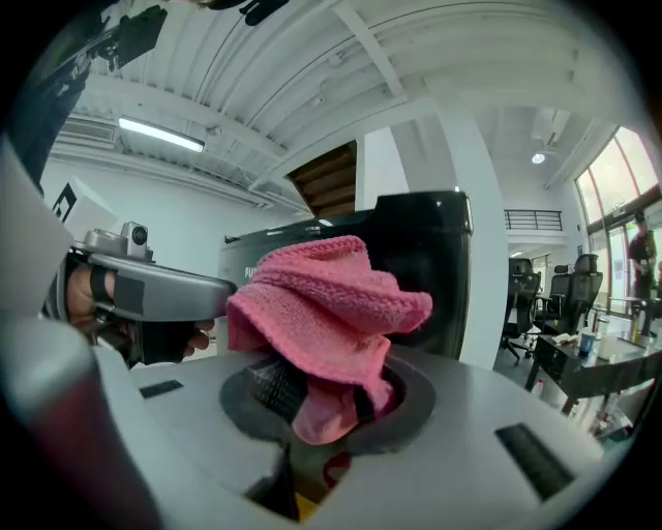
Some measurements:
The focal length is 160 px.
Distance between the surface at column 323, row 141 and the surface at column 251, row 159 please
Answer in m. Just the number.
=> 1.40
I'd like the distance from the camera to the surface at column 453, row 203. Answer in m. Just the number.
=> 0.09
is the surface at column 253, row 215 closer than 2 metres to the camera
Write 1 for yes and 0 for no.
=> 0
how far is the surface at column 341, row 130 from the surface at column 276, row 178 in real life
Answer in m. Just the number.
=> 1.44
